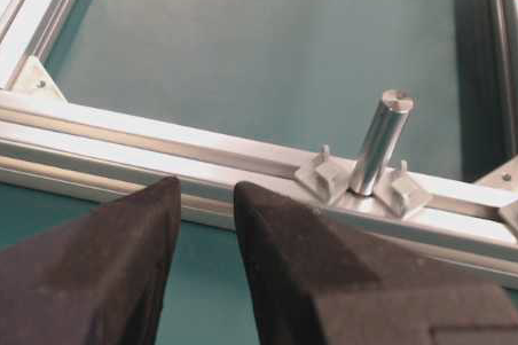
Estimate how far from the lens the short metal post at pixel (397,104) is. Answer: 26.9 cm
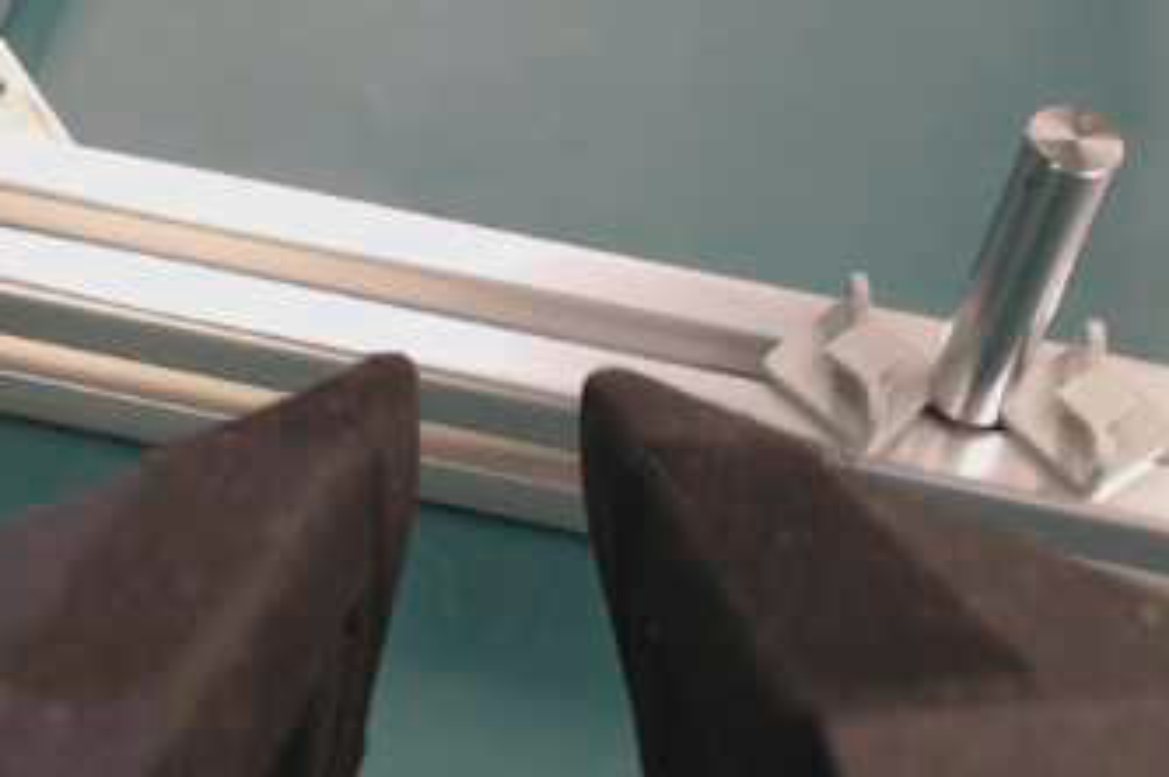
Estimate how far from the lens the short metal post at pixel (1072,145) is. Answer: 27.1 cm
